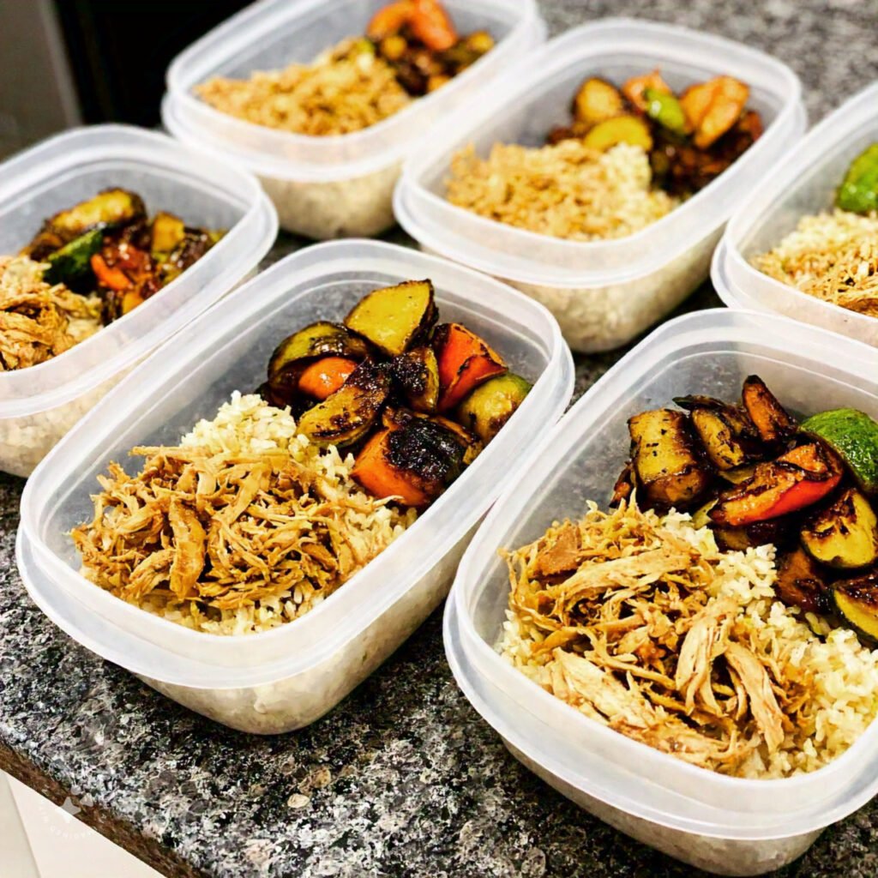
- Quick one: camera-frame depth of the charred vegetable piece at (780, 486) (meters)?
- approximately 0.496 m
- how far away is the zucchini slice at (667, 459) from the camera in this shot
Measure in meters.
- approximately 0.510 m
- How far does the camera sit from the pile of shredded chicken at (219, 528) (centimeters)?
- approximately 49.3 cm
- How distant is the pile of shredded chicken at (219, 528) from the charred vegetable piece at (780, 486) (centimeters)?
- approximately 16.7 cm
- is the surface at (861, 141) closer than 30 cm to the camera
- no
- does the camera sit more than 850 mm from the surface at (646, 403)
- no
